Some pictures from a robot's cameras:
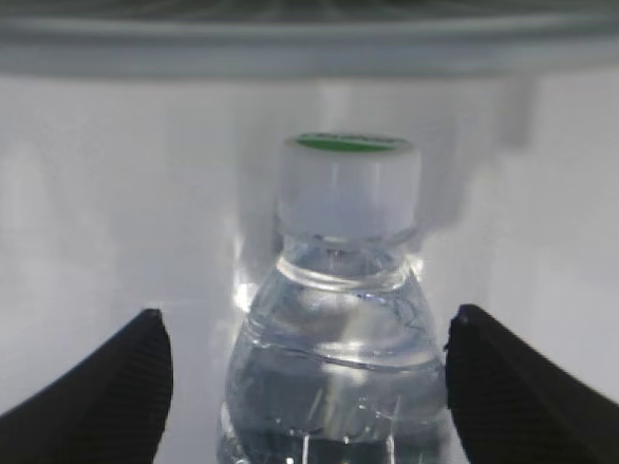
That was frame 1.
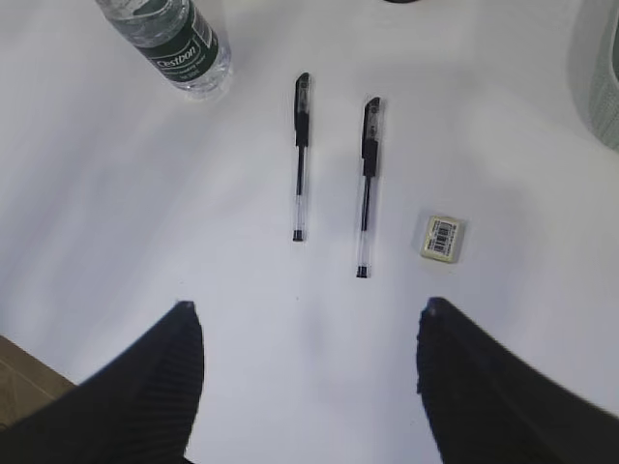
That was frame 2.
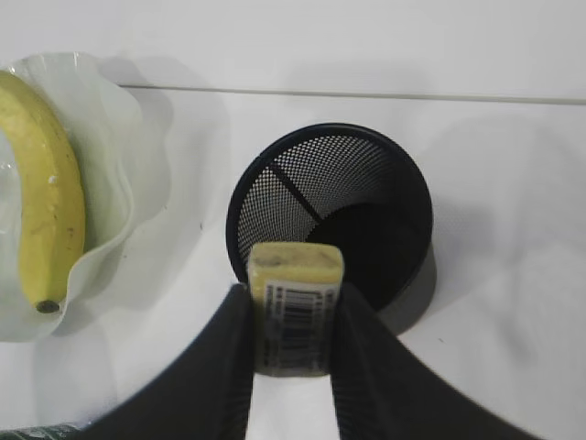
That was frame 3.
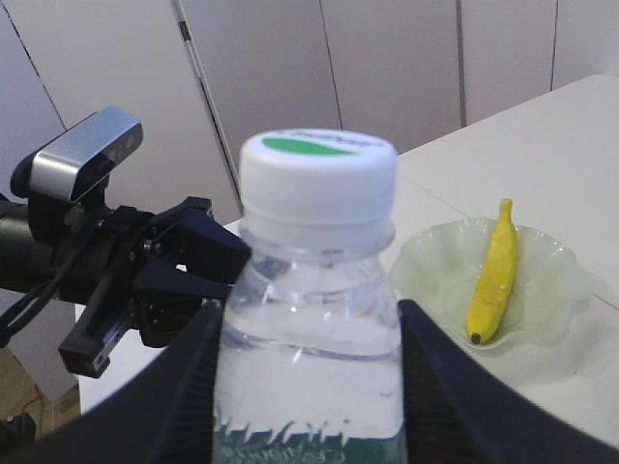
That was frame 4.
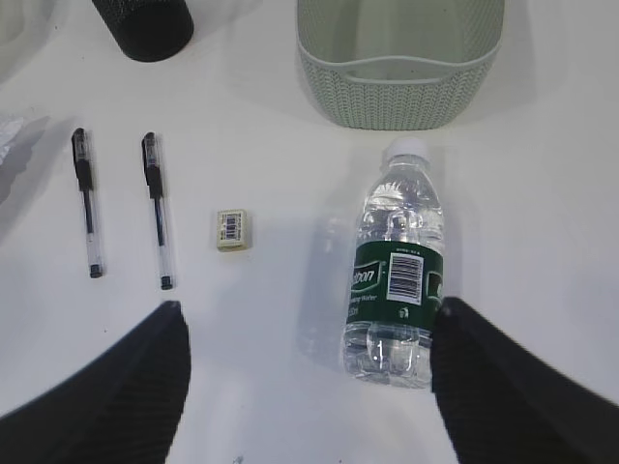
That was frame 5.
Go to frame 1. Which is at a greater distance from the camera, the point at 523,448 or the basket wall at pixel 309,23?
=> the basket wall at pixel 309,23
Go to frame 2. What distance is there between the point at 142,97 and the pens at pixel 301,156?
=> approximately 18 centimeters
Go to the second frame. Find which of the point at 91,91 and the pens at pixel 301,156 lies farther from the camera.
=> the point at 91,91
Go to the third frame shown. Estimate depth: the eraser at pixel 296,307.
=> approximately 10 centimeters
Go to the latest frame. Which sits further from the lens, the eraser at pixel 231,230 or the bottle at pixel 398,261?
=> the eraser
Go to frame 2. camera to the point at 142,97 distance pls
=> approximately 47 centimeters
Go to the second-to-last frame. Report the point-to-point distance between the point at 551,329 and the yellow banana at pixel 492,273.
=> approximately 9 centimeters
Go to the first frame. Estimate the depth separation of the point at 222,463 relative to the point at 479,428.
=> approximately 7 centimeters
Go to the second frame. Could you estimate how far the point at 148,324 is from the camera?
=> approximately 41 centimeters
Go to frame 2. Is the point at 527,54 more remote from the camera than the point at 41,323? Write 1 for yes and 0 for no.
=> 0
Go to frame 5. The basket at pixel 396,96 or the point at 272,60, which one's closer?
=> the basket at pixel 396,96
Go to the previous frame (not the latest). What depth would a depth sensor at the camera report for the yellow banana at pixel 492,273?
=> approximately 59 centimeters
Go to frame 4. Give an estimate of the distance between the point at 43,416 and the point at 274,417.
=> approximately 185 centimeters
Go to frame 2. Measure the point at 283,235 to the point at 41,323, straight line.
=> approximately 24 centimeters
